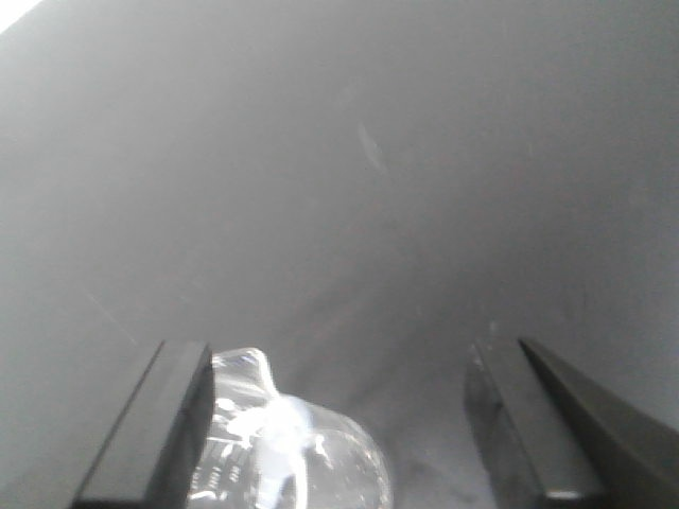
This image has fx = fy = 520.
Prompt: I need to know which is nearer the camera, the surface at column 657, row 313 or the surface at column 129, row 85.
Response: The surface at column 657, row 313.

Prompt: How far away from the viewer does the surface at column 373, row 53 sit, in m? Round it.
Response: 0.30 m.

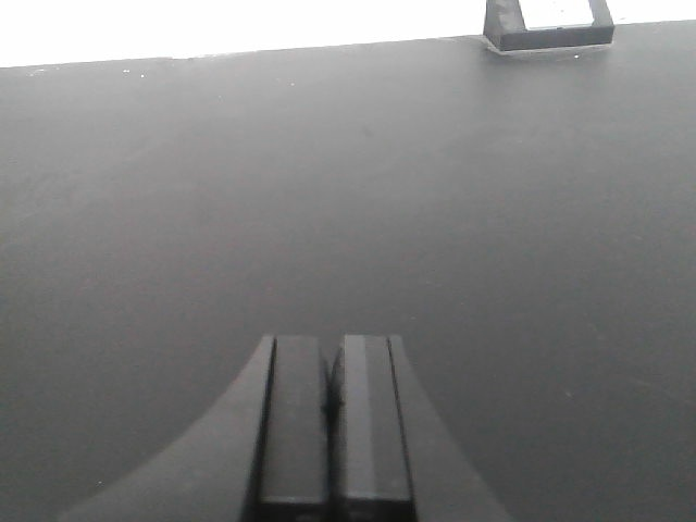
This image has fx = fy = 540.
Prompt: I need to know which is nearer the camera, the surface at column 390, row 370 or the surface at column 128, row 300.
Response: The surface at column 390, row 370.

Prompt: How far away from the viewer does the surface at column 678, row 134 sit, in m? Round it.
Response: 0.49 m.

